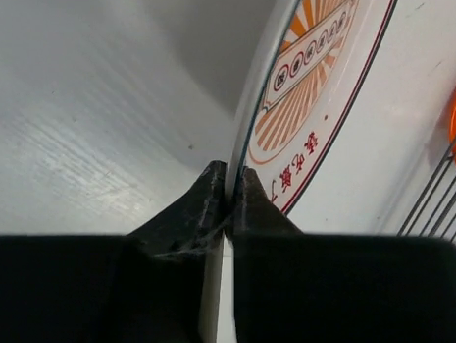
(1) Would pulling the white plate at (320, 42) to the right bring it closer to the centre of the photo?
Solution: no
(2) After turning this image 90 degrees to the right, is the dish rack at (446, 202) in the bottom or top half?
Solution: bottom
